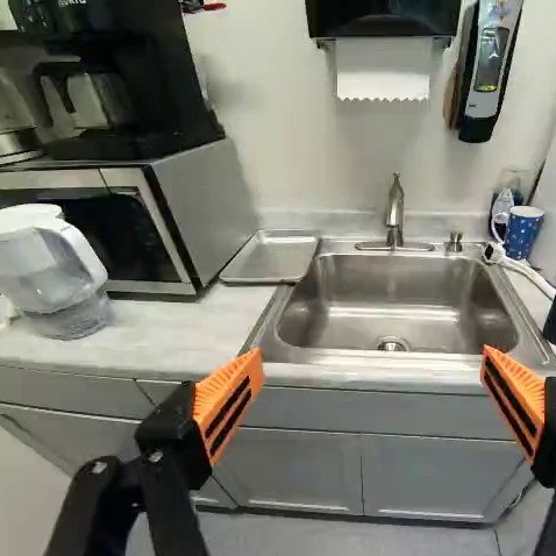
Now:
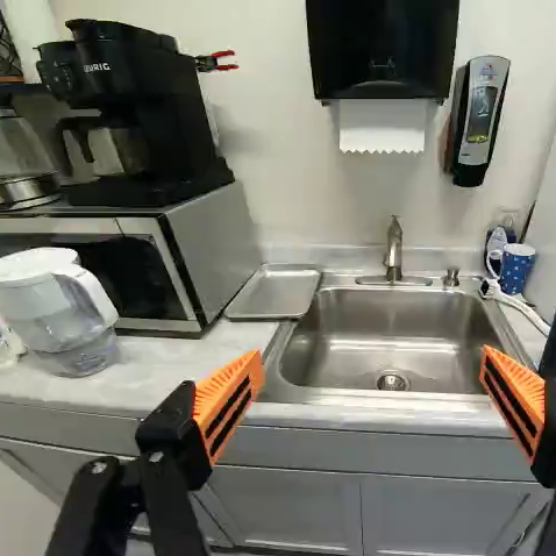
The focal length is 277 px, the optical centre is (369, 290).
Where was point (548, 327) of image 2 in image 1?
[554, 289]
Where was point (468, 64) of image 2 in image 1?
[477, 2]
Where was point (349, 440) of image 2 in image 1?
[350, 399]
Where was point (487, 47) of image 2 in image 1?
out of view
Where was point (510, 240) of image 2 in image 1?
[516, 202]
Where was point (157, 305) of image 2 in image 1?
[149, 266]
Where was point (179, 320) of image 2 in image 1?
[173, 282]
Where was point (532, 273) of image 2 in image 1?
[539, 236]
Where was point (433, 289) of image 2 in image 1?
[435, 254]
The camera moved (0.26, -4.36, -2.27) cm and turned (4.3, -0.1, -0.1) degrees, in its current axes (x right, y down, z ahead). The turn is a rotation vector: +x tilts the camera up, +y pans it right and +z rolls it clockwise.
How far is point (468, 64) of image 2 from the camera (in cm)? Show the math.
In image 1: (477, 2)
Lens distortion: too large to triangulate
Depth by eye ≈ 65.0 cm
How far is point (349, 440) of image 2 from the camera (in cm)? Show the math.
In image 1: (350, 399)
Lens distortion: small
Corrected for the turn = (350, 399) rotated by (-4.3, 0.1, 0.1) degrees = (350, 424)
Parallax in y = 424 − 440 = -16 px
Pixels from centre = 424 − 290 = 134 px
Depth = (focal length × move down − pixels from centre × move ahead) / parallax = (277 × (-4.36) − 134 × (-2.27)) / (-16) = (-1207.72 − (-304.18)) / (-16) = -903.54 / (-16) = 56.5 cm
